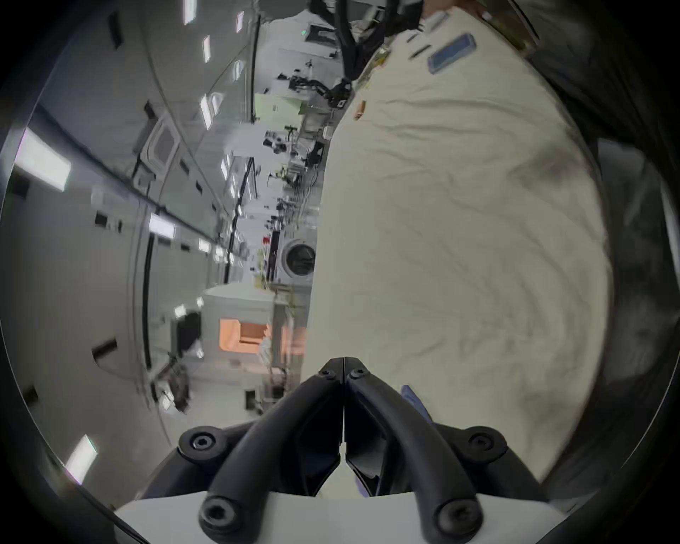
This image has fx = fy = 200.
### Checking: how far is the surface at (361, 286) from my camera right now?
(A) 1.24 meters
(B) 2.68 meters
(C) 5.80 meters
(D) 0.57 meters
D

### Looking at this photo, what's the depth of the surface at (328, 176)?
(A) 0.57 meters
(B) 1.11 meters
B

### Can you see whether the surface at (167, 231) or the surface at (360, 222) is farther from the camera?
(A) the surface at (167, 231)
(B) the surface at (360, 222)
A

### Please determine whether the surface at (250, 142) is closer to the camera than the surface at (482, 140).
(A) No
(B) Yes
A

